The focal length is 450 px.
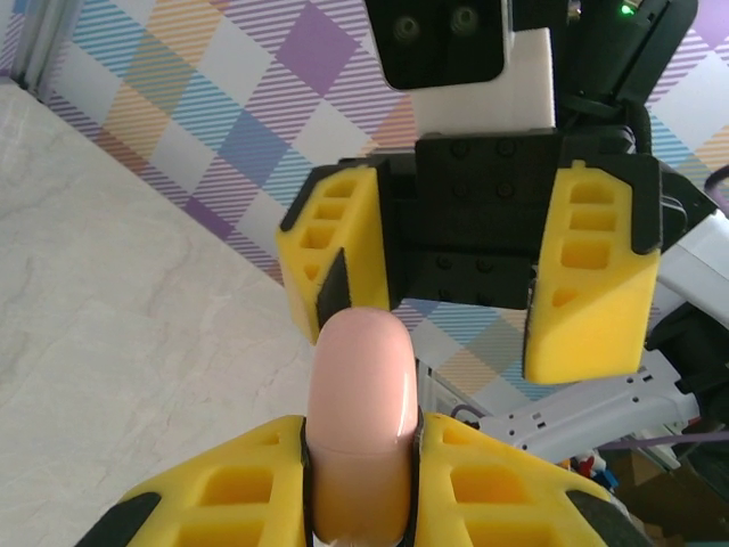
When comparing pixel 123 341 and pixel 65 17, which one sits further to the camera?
pixel 65 17

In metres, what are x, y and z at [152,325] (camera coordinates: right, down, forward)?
(-0.230, 0.056, 0.498)

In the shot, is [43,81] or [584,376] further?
[43,81]

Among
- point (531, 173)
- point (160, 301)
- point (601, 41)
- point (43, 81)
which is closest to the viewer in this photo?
point (531, 173)

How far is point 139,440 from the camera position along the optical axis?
402 mm

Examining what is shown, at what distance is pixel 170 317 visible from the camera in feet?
1.72

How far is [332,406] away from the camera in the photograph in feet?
0.24

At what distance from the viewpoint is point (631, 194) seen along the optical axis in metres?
0.12

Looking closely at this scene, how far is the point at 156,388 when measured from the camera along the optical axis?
1.473 ft

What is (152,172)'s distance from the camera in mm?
743

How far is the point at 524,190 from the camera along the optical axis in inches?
6.23

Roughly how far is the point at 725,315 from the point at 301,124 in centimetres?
55.6

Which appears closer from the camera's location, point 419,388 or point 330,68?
point 330,68

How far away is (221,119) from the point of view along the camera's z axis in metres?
0.69

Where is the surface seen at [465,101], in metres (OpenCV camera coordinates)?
(0.038, -0.061, 0.156)

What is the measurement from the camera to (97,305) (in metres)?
0.47

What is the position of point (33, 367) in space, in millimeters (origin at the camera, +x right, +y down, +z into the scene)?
(-284, 81, 387)

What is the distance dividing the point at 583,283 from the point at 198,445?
426 mm

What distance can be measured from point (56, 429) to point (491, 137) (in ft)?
1.32

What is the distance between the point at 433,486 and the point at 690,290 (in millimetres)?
329

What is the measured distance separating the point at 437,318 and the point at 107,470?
1.774ft

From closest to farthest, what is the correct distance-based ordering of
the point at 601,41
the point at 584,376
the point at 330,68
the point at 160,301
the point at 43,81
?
the point at 584,376 → the point at 601,41 → the point at 160,301 → the point at 330,68 → the point at 43,81

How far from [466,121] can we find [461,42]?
0.093 feet
